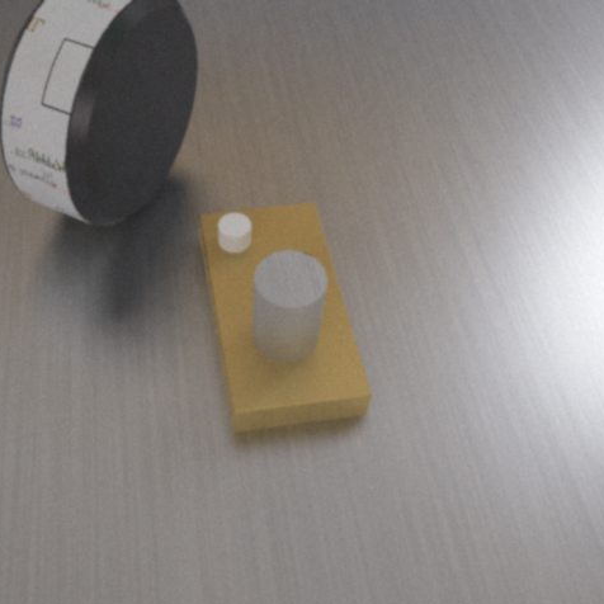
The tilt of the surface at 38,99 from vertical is 38 deg.
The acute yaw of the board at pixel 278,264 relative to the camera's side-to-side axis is 78 deg.
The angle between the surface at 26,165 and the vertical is 4 deg.
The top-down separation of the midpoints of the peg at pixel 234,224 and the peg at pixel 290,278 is 4.5 centimeters.
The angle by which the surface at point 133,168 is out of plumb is 0 deg.
